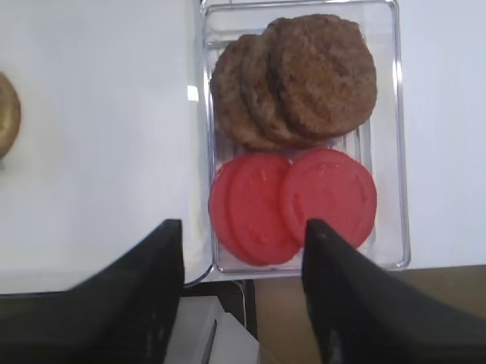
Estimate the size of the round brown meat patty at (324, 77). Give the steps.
Physical size ≈ 8.4 cm
Edges: (297, 17), (348, 131)
Apparent size = √((348 - 297)² + (131 - 17)²) = 125 px
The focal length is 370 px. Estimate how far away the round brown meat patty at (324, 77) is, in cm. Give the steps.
Depth = focal length × physical size / apparent size = 370 × 8.4 / 125 = 24.9 cm
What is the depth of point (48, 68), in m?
0.302
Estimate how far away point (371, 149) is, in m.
0.300
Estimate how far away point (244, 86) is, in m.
0.248
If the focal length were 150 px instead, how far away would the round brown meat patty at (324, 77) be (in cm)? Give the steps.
Depth = focal length × physical size / apparent size = 150 × 8.4 / 125 = 10.1 cm
